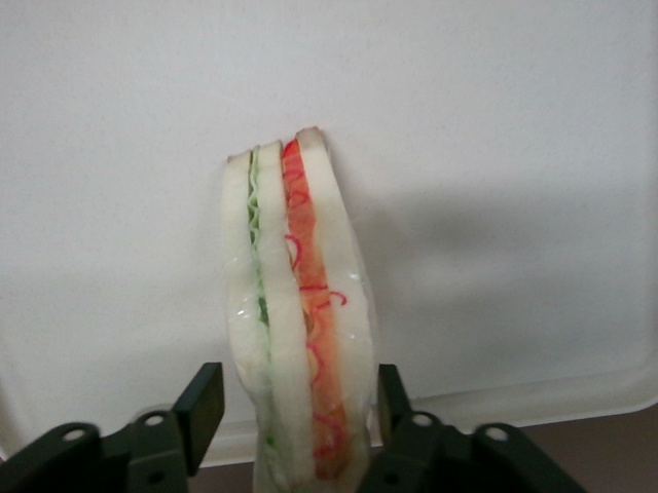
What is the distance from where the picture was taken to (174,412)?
0.389 ft

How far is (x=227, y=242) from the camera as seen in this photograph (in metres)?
0.151

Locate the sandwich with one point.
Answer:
[293,267]

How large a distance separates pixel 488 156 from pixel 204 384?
15.8cm

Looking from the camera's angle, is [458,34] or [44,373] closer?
[458,34]

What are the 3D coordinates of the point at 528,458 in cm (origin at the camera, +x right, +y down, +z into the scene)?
(4.7, 5.0, 9.5)

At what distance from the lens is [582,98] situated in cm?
18.2

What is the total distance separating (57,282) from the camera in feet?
0.695

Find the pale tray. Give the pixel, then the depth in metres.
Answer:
(494, 154), 0.189 metres

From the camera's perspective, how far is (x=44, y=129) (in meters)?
0.192

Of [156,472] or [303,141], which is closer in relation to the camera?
[156,472]

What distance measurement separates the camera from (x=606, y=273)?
202 millimetres

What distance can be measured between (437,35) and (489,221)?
3.52 inches

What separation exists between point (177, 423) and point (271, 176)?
0.324 feet

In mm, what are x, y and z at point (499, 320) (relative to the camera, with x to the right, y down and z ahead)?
(88, 36, 209)

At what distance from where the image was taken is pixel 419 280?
0.205m

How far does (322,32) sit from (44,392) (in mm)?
248

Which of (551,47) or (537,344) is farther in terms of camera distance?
(537,344)

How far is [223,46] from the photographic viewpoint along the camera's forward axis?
0.592 ft
